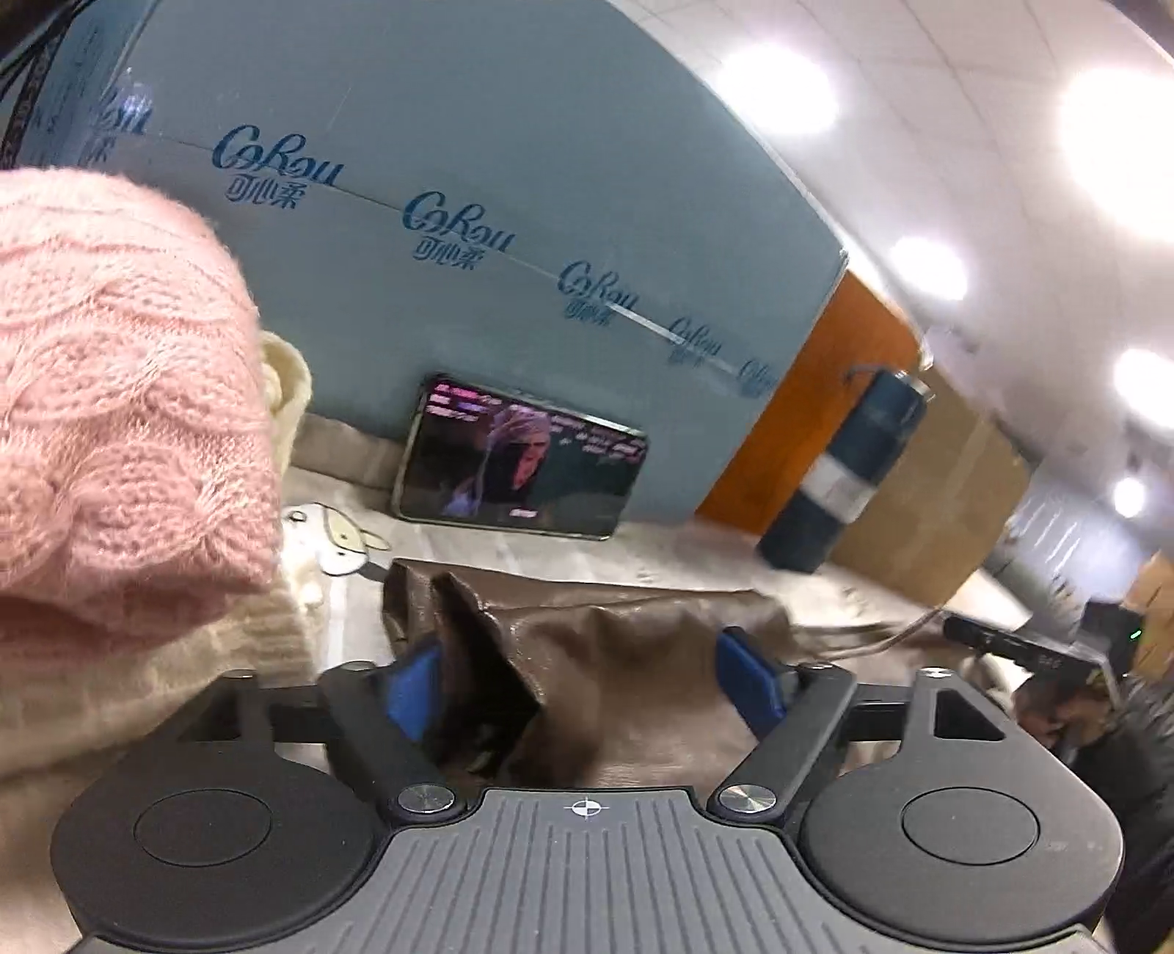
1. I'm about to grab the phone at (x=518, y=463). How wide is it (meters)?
0.074 meters.
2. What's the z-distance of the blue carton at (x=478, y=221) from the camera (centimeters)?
21.0 centimeters.
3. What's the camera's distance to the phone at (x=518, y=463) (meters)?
0.288 meters.
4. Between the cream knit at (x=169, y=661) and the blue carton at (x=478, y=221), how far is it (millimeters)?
204 millimeters.
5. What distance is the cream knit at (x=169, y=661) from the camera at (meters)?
0.086 meters.
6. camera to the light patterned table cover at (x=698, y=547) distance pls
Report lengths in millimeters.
430 millimeters.
